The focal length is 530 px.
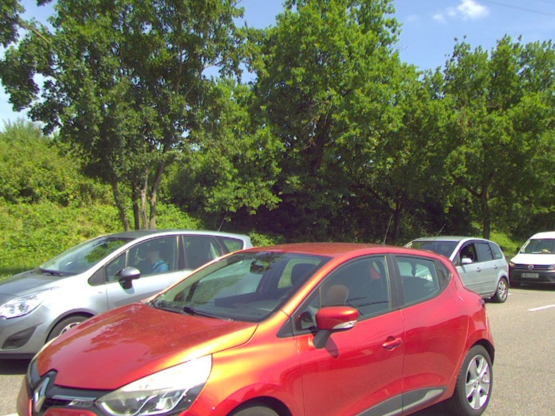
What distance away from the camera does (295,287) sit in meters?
3.44

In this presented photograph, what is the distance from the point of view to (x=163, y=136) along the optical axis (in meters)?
13.1

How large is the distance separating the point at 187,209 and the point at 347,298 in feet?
79.9

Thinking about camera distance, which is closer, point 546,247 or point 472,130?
point 546,247

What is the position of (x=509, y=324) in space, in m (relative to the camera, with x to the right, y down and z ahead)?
(4.02, 1.96, 9.53)

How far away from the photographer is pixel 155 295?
13.2ft

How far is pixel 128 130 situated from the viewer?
12.0m

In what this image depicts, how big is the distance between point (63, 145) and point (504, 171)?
2212 centimetres

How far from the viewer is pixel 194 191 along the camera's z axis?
27.9 metres

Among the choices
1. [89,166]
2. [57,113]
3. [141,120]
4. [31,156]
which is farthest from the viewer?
[31,156]

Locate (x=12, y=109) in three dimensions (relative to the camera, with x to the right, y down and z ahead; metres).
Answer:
(-5.58, -1.99, 10.91)

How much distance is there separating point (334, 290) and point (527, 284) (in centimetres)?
1568

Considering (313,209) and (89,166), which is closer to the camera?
(89,166)

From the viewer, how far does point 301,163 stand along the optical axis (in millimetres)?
28143

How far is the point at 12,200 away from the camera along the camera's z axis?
21047 mm

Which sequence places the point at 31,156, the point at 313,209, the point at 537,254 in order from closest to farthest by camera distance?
the point at 537,254 → the point at 31,156 → the point at 313,209

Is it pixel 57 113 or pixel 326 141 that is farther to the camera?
pixel 326 141

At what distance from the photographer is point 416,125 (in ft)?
88.8

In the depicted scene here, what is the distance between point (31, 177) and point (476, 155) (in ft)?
61.3

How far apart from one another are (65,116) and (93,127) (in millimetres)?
674

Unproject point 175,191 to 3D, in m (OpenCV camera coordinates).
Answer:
(-5.26, -0.83, 26.93)

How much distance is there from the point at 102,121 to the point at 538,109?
18.4m

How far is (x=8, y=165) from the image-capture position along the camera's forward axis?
21493 millimetres
